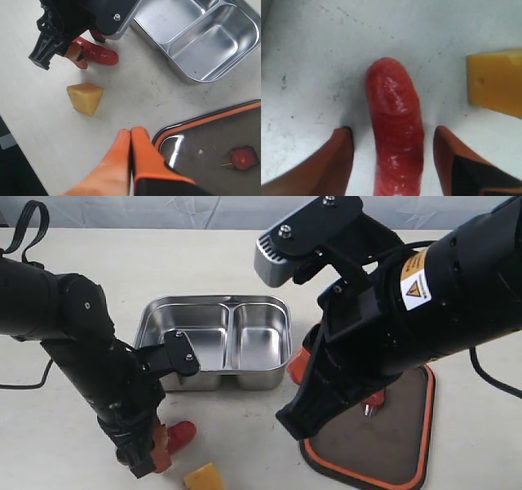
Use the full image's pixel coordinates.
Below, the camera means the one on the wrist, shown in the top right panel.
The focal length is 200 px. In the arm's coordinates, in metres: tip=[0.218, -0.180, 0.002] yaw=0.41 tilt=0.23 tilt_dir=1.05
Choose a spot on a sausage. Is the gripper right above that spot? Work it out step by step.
Sausage: at (395, 135)
Going straight down, the gripper lands at: (393, 142)
Gap right in the picture ≈ -0.002 m
Gap up in the picture ≈ 0.012 m
Picture right, in the arm's axes = (cos(yaw), sin(yaw)) = (cos(0.41), sin(0.41)) = (0.917, 0.399)
Picture up, in the arm's axes = (-sin(yaw), cos(yaw)) = (-0.399, 0.917)
Move = gap right · picture right + gap up · picture up = -0.002 · (0.917, 0.399) + 0.012 · (-0.399, 0.917) = (-0.007, 0.010) m
Target = tip + move = (0.218, -0.180) + (-0.007, 0.010) = (0.211, -0.170) m
Length of the move = √((-0.007)² + 0.010²) = 0.012 m
Lined up (within 0.02 m)? 0.012 < 0.02, so yes
